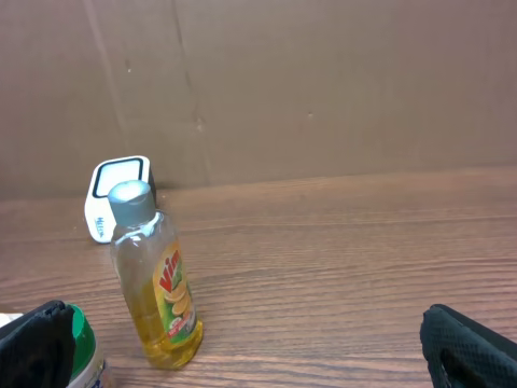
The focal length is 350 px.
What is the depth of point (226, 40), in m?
0.540
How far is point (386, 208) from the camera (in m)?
0.497
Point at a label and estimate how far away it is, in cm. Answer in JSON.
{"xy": [176, 308], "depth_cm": 28.5}
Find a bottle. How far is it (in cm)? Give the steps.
Location: (144, 246)
Opposite edges: (121, 283), (182, 266)
Size in the image = √((182 − 121)² + (283 − 266)²) = 63 px
True size ≈ 4.8 cm
Distance from the camera = focal length × true size / size in the image = 350 × 4.8 / 63 = 26.7 cm
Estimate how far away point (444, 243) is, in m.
0.409
